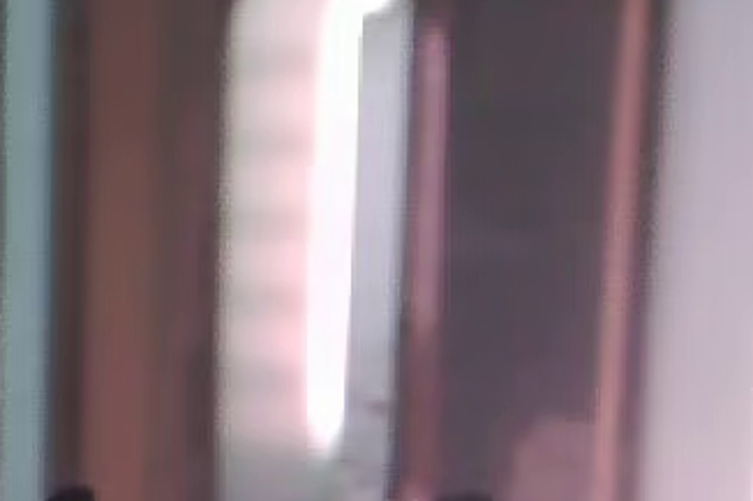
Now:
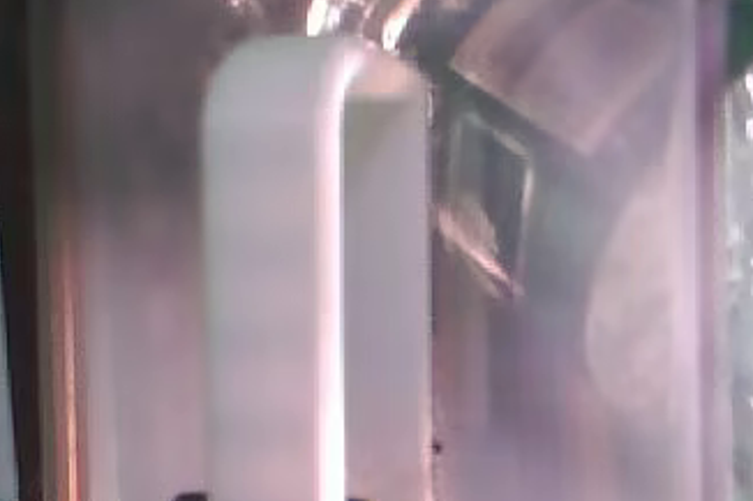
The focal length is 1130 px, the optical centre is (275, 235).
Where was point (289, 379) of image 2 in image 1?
moved
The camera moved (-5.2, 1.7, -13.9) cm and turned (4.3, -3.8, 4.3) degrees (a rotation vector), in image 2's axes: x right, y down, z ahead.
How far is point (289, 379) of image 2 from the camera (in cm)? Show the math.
Same point in image 1: it moved, so can't triangulate
Depth ≈ 9.2 cm
